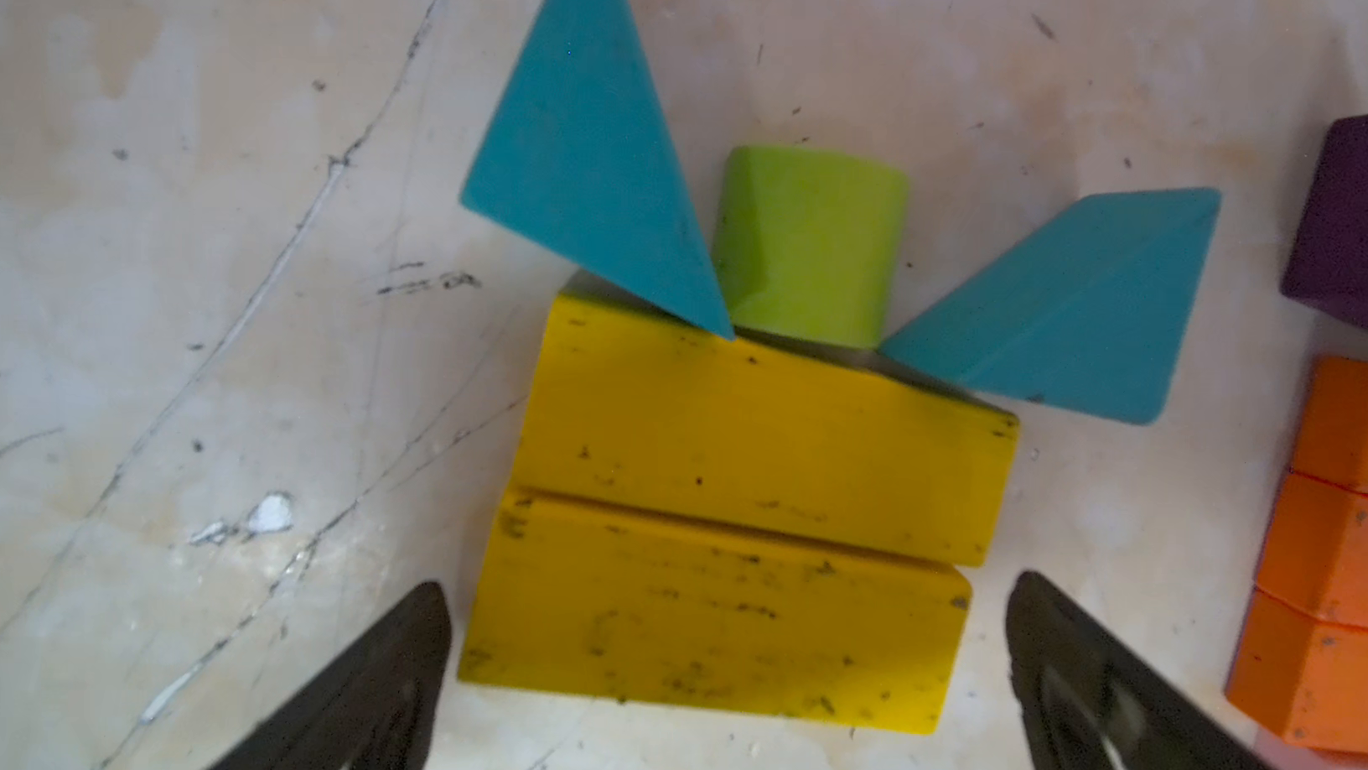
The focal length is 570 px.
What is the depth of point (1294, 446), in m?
0.14
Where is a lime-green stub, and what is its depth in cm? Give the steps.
Position in the image: (808, 241)
Endpoints: (718, 225), (895, 260)
Span in the image = √((895 − 718)² + (260 − 225)²) = 180 px
True span ≈ 3.2 cm
Distance from the camera = focal length × true span / span in the image = 570 × 3.2 / 180 = 10.1 cm
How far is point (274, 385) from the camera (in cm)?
9.3
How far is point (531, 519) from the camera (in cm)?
9.0
